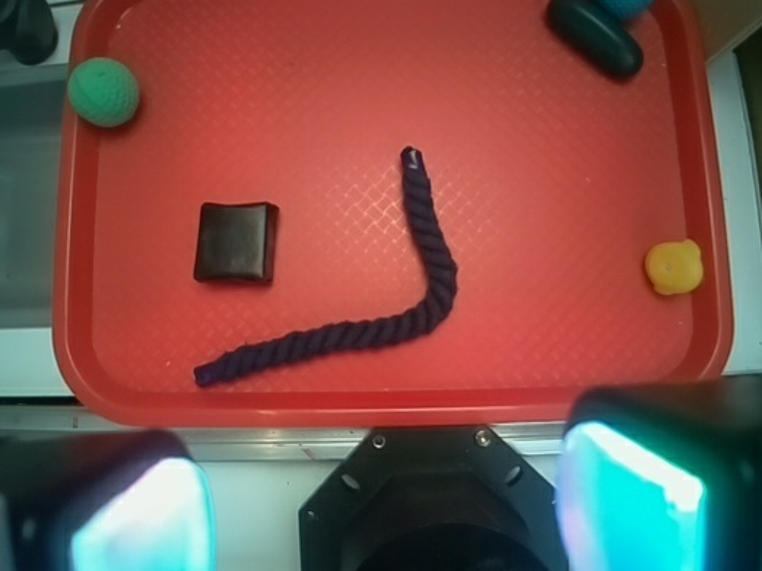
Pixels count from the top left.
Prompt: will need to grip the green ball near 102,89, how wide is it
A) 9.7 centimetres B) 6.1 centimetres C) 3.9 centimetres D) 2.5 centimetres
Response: C) 3.9 centimetres

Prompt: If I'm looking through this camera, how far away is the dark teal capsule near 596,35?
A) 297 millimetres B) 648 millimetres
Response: A) 297 millimetres

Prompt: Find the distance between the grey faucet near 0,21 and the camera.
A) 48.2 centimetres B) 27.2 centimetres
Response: B) 27.2 centimetres

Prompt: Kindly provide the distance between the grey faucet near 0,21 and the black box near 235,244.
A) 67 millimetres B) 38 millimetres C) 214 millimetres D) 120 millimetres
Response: C) 214 millimetres

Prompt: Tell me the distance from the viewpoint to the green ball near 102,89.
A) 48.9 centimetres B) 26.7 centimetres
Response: B) 26.7 centimetres

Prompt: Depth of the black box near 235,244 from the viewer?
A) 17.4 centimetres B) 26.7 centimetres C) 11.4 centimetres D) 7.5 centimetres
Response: B) 26.7 centimetres

